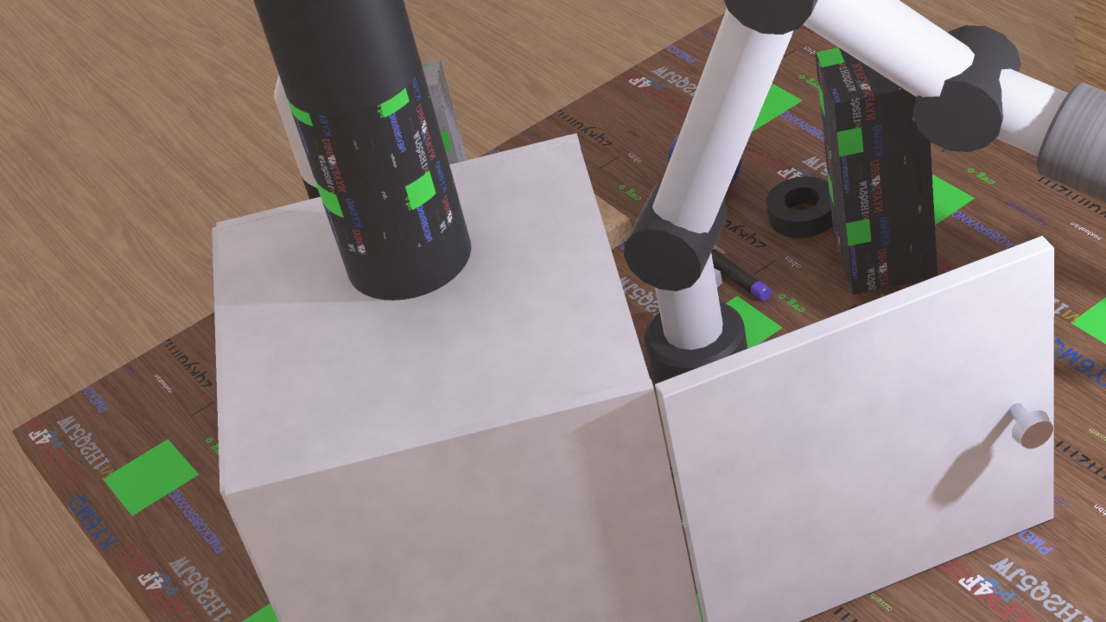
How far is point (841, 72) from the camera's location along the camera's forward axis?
56.03 inches

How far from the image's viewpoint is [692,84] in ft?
5.886

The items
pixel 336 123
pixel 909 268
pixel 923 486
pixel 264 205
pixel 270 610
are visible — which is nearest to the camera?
pixel 336 123

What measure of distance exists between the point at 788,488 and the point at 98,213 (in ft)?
6.661

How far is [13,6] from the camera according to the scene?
11.693 feet

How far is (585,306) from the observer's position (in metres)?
1.179

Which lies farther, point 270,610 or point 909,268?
point 909,268

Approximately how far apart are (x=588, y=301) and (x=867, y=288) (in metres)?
0.419

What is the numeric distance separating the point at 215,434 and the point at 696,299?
433mm

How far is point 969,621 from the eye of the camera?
4.137 feet

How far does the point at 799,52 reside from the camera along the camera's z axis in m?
1.801

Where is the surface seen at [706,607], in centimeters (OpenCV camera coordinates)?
(10.5, 20.3, 124.0)

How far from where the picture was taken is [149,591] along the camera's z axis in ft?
4.670

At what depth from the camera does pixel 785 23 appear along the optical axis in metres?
1.194

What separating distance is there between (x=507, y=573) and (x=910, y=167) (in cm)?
49.2

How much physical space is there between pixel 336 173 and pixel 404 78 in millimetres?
79

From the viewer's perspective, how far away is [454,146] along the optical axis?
1594mm

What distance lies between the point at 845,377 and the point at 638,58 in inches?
76.61

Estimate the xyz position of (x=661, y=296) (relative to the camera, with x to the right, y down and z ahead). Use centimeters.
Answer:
(8.6, -1.1, 143.8)

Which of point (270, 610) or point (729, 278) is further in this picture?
point (729, 278)

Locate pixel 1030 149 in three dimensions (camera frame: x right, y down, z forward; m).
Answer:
(0.336, -0.114, 1.275)

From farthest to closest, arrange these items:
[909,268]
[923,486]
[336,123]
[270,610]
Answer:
[909,268] > [270,610] > [923,486] > [336,123]
